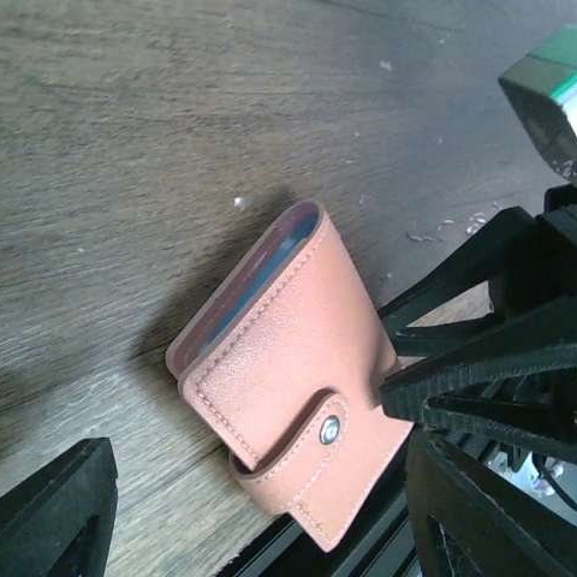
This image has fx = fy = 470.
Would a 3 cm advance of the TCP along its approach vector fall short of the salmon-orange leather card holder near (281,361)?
Yes
